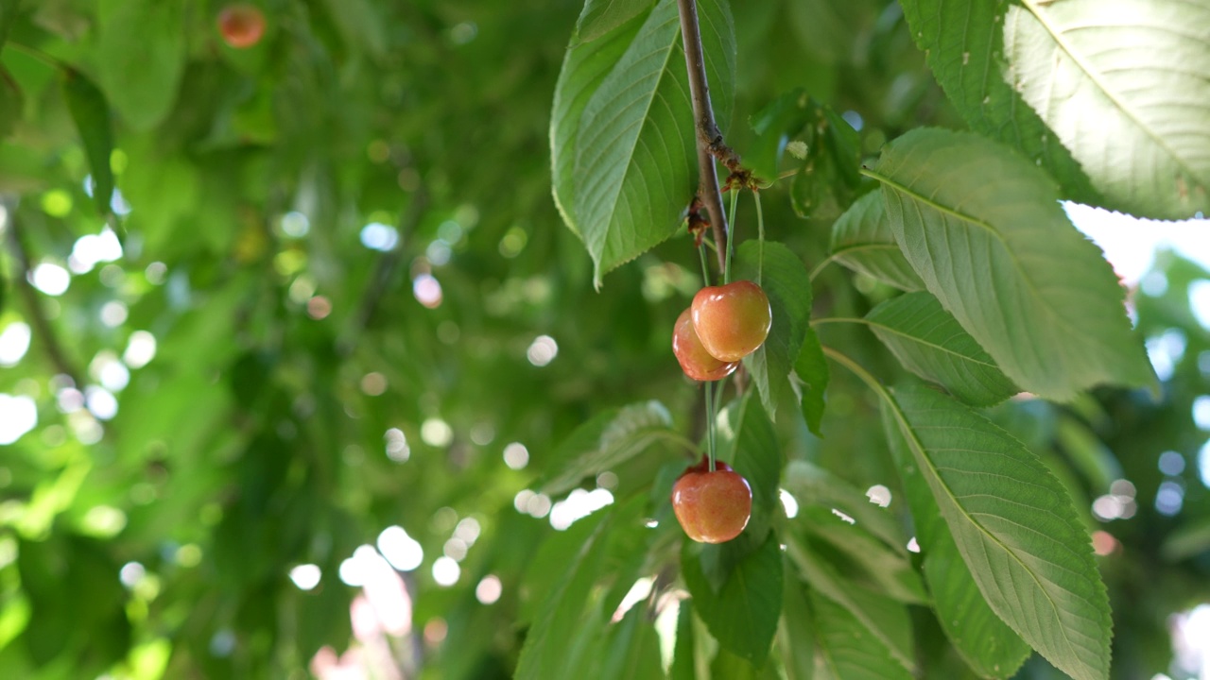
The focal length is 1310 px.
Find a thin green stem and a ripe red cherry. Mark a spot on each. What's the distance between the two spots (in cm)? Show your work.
Thin green stem: at (731, 237), depth: about 34.1 cm
Ripe red cherry: at (712, 502), depth: about 36.6 cm
Difference in the image plane: about 7.2 cm
Depth difference = 36.6 - 34.1 = 2.5 cm
Total distance = sqrt(difference in the image plane^2 + depth difference^2) = sqrt(7.2^2 + 2.5^2) = 7.6 cm
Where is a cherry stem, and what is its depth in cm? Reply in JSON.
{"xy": [759, 239], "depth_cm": 34.5}
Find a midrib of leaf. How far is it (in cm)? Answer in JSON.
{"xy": [938, 477], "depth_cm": 35.0}
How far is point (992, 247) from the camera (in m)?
0.286
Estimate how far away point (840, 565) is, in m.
0.457
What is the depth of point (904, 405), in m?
0.371
